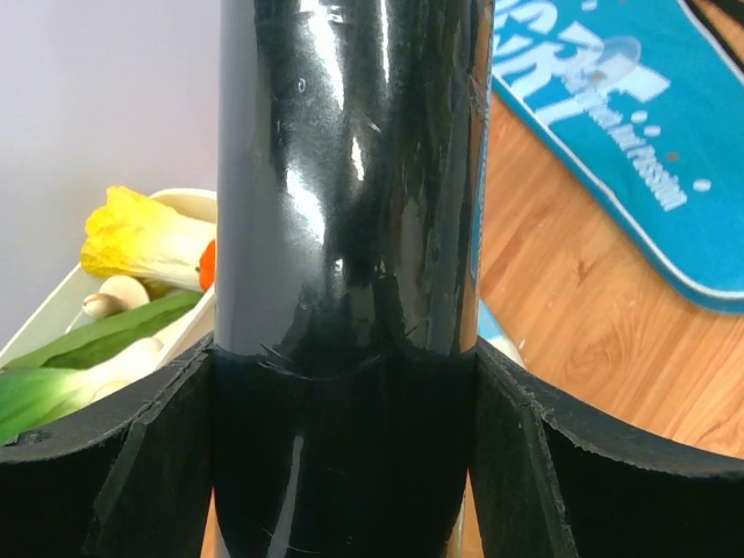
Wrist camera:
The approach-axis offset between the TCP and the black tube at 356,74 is 0.9 cm.
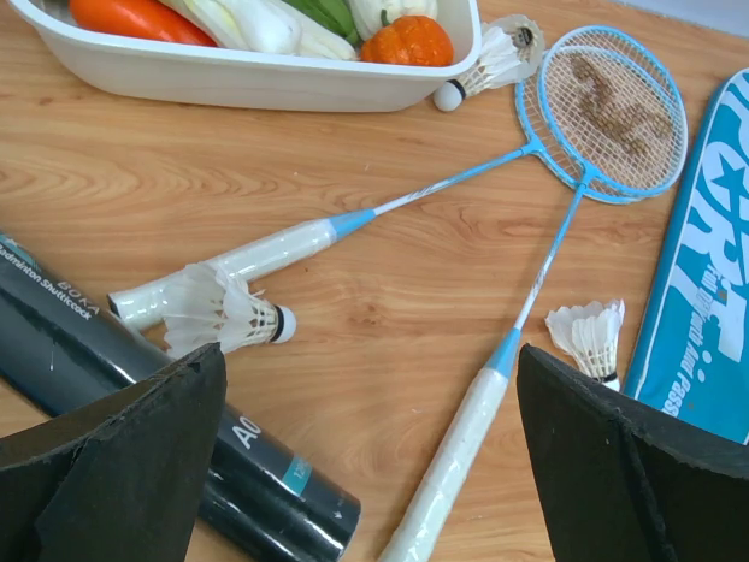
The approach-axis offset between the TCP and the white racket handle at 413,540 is 0.7 cm.
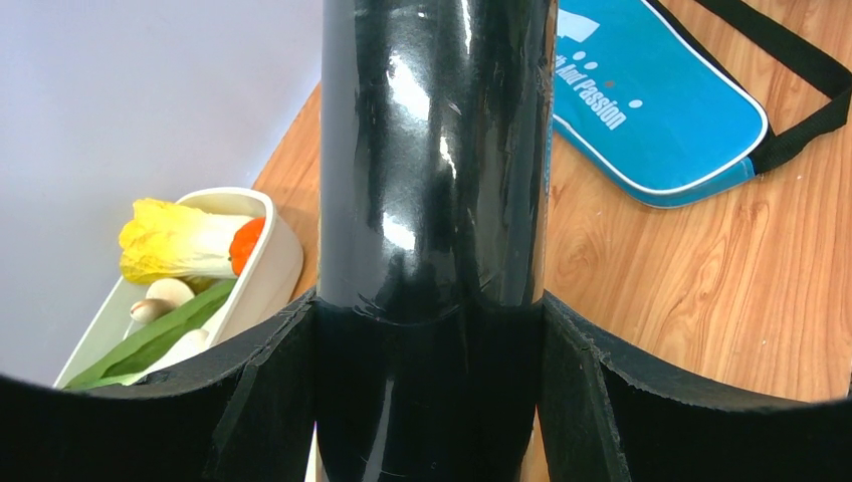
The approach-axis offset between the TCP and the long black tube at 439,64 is 1.0 cm.
